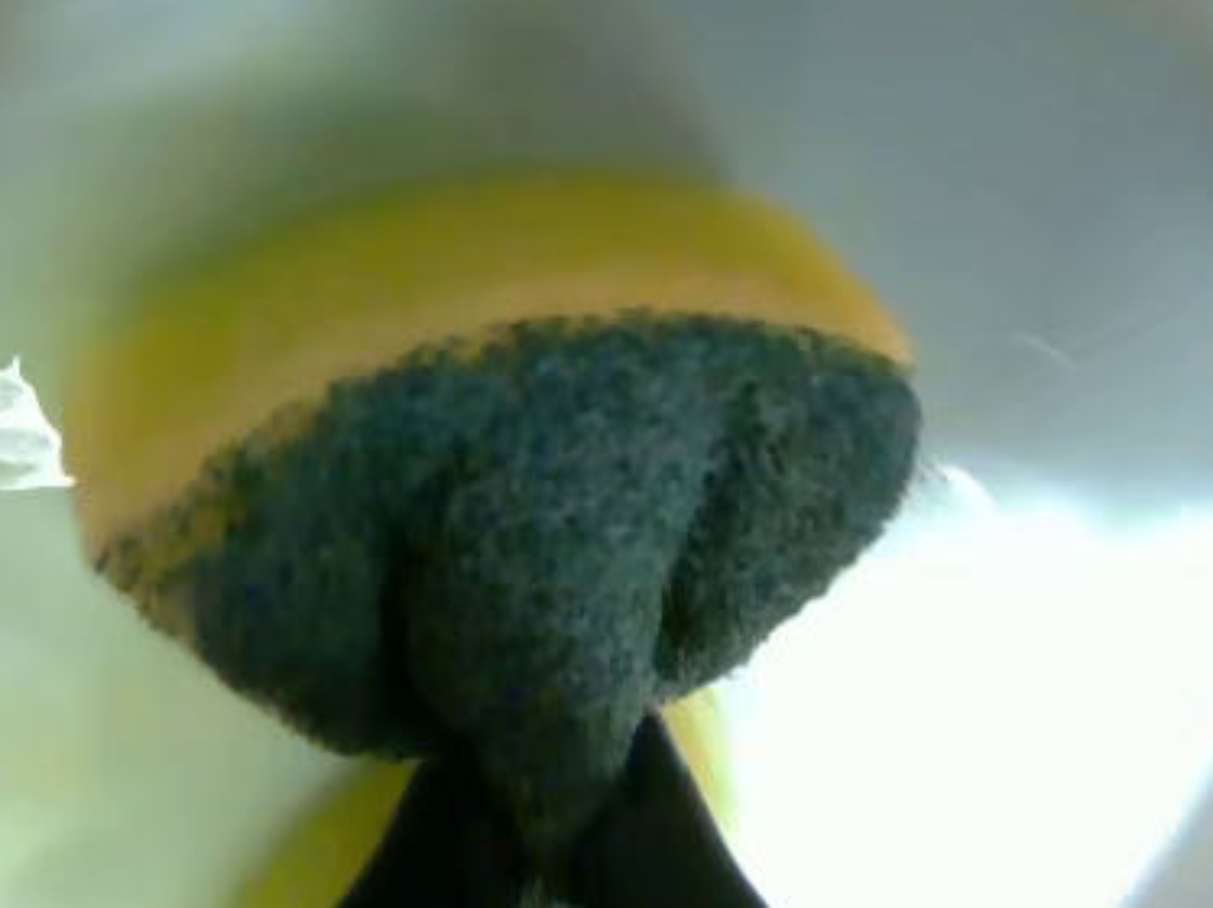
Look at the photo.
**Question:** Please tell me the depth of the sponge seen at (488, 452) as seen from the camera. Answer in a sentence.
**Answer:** It's about 7.6 cm away.

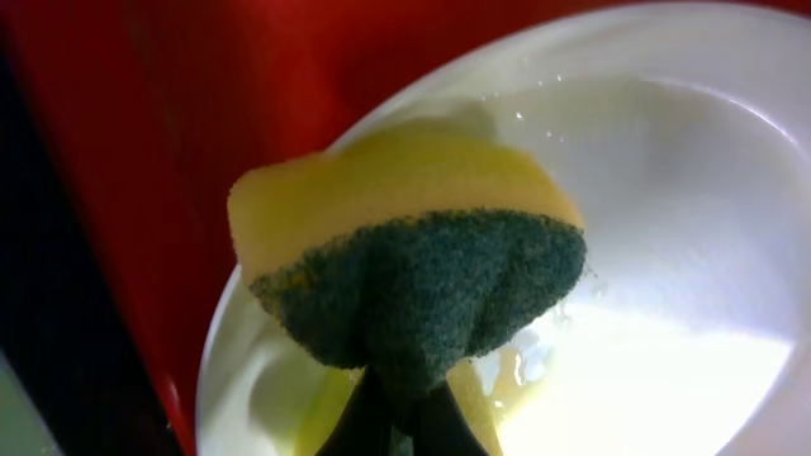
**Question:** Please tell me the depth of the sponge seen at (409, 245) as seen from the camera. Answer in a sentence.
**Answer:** It's about 7.0 cm away.

